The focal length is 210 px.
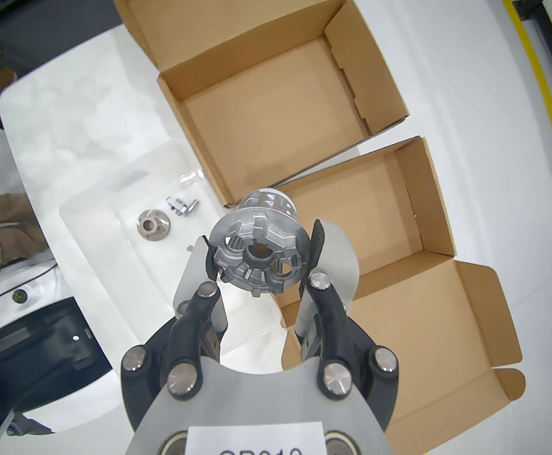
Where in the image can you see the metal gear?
(258,255)

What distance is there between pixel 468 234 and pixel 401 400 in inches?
14.91

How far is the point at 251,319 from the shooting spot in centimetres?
36.6

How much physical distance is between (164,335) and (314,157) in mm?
355

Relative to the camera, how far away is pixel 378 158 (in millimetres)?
379

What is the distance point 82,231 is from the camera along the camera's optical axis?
0.921ft

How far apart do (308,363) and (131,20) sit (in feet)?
1.567

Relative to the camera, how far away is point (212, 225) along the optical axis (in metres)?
0.373

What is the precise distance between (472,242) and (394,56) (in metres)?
0.451

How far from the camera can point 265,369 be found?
1.293 ft

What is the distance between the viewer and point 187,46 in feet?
0.944

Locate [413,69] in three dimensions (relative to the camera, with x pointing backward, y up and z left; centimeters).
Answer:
(-41.2, 35.0, -31.2)

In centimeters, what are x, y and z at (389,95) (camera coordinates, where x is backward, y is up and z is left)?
(-30.4, 20.7, -18.5)

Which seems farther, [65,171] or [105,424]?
[105,424]

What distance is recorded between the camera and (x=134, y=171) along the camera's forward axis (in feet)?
0.940

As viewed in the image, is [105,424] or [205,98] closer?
[205,98]

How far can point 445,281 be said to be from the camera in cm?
32.7

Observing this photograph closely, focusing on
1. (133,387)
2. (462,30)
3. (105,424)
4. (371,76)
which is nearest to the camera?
(133,387)
